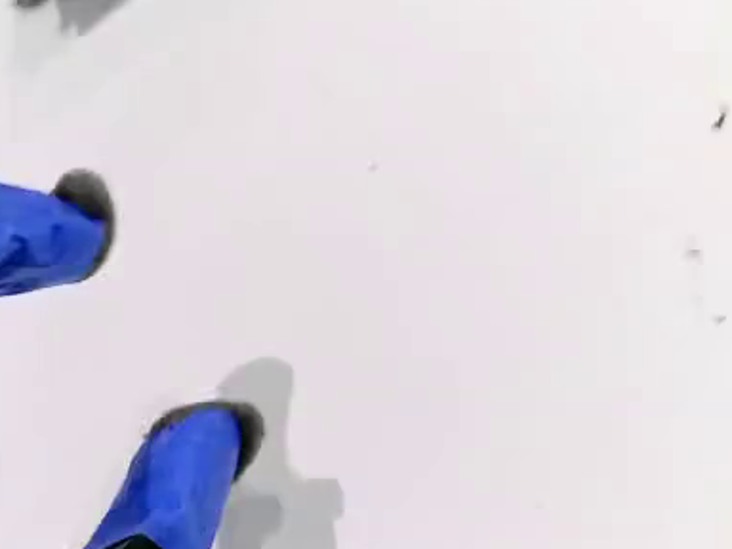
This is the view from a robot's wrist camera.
Point (296,534) is how far from the camera?
Answer: 0.141 m.
How far is point (601,107) from where the picture was taken?
Answer: 0.137 m.
Quick one: depth of point (656,98)?
Answer: 0.133 m.
how far apart point (624,37) and point (601,107)
Answer: 0.012 m.
How far into the scene is point (624,37), counting from the camera?
Answer: 0.139 m.
